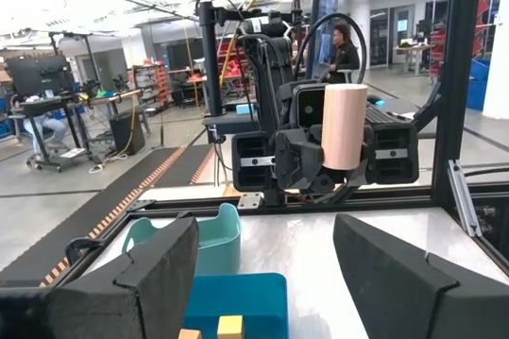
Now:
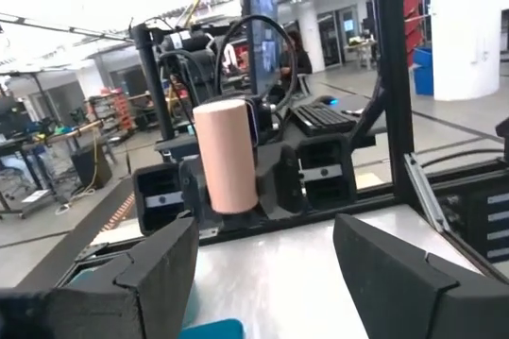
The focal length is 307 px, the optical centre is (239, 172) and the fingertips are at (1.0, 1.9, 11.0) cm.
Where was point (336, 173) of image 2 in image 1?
[403, 155]
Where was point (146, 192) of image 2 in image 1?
[240, 153]
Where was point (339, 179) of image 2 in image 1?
[404, 161]
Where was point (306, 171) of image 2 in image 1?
[378, 151]
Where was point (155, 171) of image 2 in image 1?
[249, 137]
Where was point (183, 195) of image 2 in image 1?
[275, 159]
